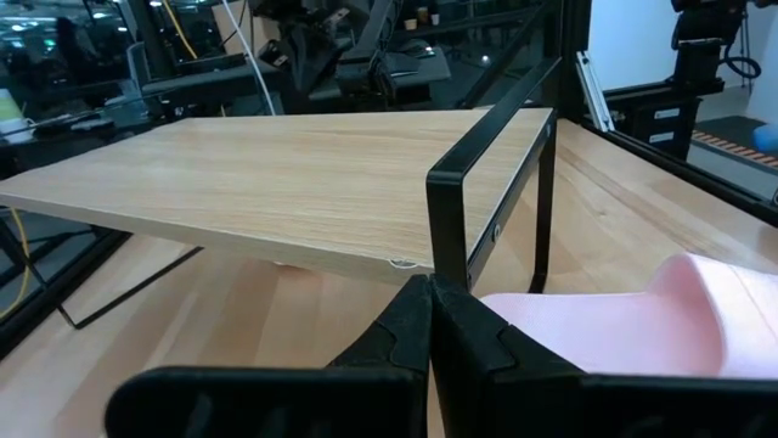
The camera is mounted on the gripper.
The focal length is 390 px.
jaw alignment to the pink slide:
168mm right, 82mm down
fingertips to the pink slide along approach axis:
100mm
